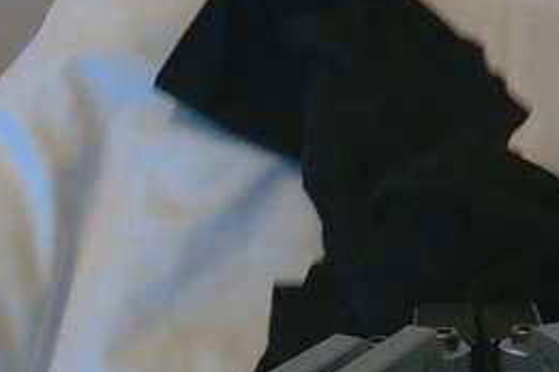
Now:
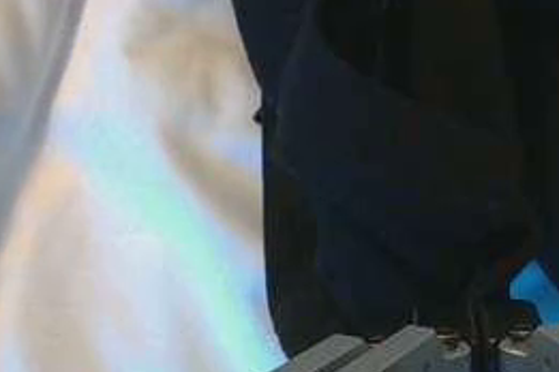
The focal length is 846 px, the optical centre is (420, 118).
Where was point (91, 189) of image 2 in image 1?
out of view
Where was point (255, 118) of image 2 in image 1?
out of view
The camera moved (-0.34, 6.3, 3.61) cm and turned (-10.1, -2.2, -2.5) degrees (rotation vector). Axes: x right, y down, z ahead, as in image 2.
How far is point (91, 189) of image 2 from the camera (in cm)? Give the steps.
Same point in image 1: out of view, so can't triangulate
Estimated depth ~ 34.6 cm
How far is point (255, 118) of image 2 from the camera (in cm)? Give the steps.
Same point in image 1: out of view, so can't triangulate
Estimated depth ~ 35.9 cm
